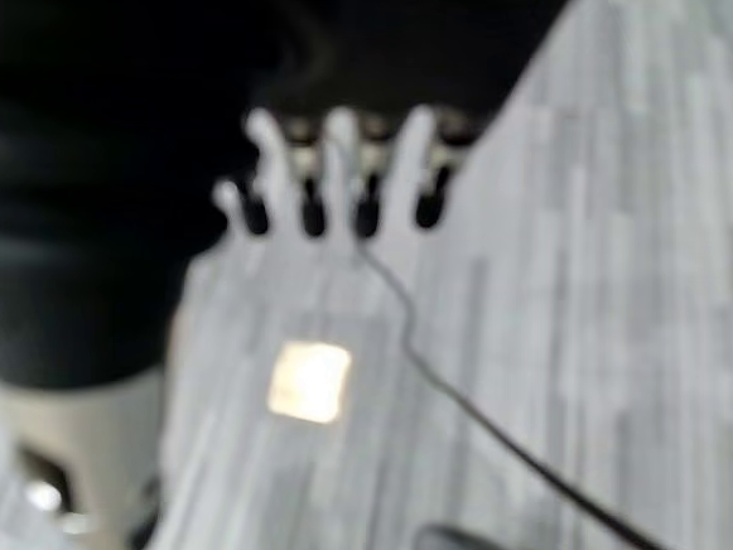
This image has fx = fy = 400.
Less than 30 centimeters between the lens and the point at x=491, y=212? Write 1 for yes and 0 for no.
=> 0
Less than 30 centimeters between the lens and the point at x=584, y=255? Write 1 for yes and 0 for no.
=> 0
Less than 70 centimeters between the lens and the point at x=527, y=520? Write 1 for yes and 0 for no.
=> 1
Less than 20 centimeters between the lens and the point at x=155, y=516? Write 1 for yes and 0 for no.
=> 1
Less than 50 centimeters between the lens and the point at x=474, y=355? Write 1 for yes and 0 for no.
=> 0
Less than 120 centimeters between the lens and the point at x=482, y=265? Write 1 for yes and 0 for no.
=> 1
